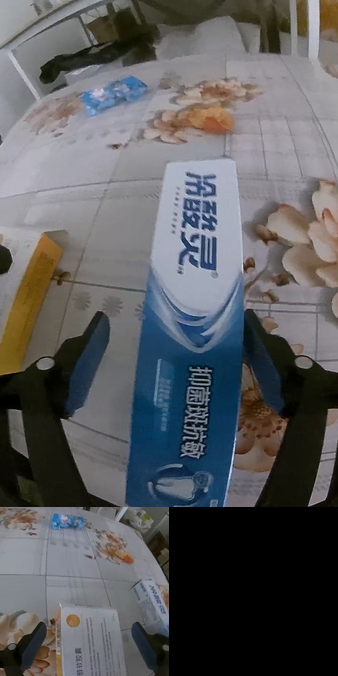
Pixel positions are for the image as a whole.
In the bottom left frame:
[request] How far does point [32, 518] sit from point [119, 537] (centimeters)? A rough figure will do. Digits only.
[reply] 28
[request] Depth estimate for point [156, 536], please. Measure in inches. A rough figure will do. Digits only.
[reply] 49
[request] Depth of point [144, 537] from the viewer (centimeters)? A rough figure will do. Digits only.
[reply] 149
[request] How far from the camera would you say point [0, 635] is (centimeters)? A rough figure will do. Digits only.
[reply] 10
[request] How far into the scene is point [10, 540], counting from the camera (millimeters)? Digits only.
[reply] 181
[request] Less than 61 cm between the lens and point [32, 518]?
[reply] Yes.
